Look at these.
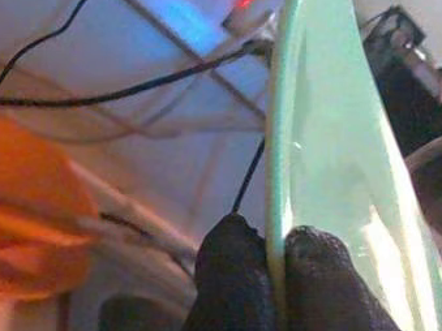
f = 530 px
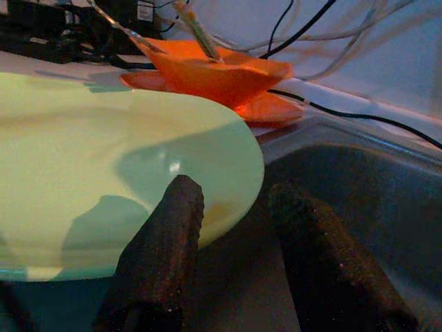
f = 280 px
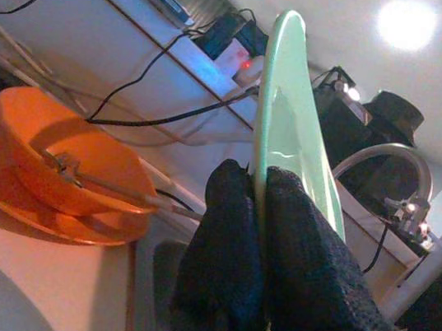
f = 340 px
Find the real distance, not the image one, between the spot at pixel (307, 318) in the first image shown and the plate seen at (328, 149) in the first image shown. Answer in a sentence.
The 3D distance between the spot at pixel (307, 318) in the first image shown and the plate seen at (328, 149) in the first image shown comes to 11.9 centimeters.
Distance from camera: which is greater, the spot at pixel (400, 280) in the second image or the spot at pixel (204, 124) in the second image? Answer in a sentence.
When the spot at pixel (400, 280) in the second image and the spot at pixel (204, 124) in the second image are compared by camera distance, the farther is the spot at pixel (400, 280) in the second image.
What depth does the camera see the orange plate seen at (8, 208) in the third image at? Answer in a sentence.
The estimated depth of the orange plate seen at (8, 208) in the third image from the camera is 25.1 centimeters.
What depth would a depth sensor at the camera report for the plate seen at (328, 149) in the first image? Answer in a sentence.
The distance between the lens and the plate seen at (328, 149) in the first image is 18.5 centimeters.
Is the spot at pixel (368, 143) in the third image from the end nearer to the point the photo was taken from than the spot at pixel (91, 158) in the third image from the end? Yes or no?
Yes
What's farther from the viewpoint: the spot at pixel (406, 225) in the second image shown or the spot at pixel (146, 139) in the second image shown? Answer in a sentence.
Of the spot at pixel (406, 225) in the second image shown and the spot at pixel (146, 139) in the second image shown, the more distant from the viewpoint is the spot at pixel (406, 225) in the second image shown.
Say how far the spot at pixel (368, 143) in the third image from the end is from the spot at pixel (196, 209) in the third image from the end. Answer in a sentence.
A string stretched from the spot at pixel (368, 143) in the third image from the end to the spot at pixel (196, 209) in the third image from the end would measure 41.0 centimeters.
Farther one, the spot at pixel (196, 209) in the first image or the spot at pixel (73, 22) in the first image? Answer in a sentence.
Depth comparison of the spot at pixel (196, 209) in the first image and the spot at pixel (73, 22) in the first image: the farther is the spot at pixel (196, 209) in the first image.
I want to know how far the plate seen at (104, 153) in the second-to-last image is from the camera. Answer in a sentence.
In camera coordinates, the plate seen at (104, 153) in the second-to-last image has a depth of 17.3 centimeters.
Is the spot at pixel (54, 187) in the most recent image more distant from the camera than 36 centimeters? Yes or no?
No
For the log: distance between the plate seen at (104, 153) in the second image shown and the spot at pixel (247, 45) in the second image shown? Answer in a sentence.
The actual distance between the plate seen at (104, 153) in the second image shown and the spot at pixel (247, 45) in the second image shown is close to 40.8 centimeters.
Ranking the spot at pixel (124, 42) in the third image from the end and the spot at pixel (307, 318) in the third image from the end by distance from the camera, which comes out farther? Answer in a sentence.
Of the spot at pixel (124, 42) in the third image from the end and the spot at pixel (307, 318) in the third image from the end, the one sitting further away is the spot at pixel (124, 42) in the third image from the end.
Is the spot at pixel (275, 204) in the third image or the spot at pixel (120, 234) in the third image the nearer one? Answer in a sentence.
The spot at pixel (275, 204) in the third image and the spot at pixel (120, 234) in the third image differ in depth, and the closer of them is the spot at pixel (275, 204) in the third image.
